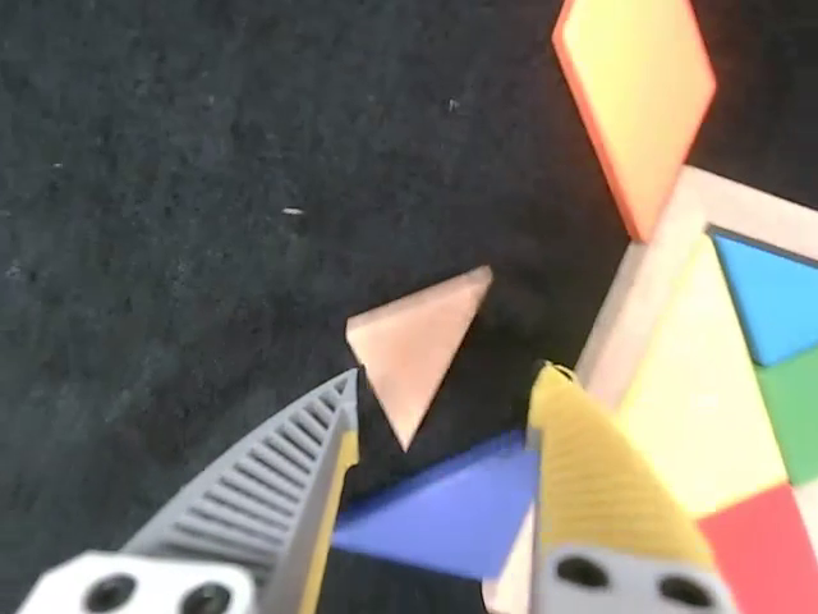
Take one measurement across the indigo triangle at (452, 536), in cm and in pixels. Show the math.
Actual size ≈ 3.0 cm
Edges: (421, 472), (472, 577)
Size in the image = √((472 - 421)² + (577 - 472)²) = 117 px
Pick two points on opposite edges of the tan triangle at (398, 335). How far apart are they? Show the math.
Actual size ≈ 2.5 cm
Edges: (358, 315), (451, 361)
Size in the image = √((451 - 358)² + (361 - 315)²) = 104 px
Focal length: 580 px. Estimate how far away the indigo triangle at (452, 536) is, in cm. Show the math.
Distance = focal length × actual size / size in the image = 580 × 3.0 / 117 = 14.9 cm
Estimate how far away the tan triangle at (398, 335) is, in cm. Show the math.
Distance = focal length × actual size / size in the image = 580 × 2.5 / 104 = 13.9 cm
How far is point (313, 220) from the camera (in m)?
0.130
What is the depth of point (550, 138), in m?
0.128
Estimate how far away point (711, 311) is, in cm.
13.3
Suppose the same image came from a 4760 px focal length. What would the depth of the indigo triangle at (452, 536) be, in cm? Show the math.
Distance = focal length × actual size / size in the image = 4760 × 3.0 / 117 = 122.1 cm
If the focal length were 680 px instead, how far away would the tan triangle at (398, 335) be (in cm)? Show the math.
Distance = focal length × actual size / size in the image = 680 × 2.5 / 104 = 16.3 cm
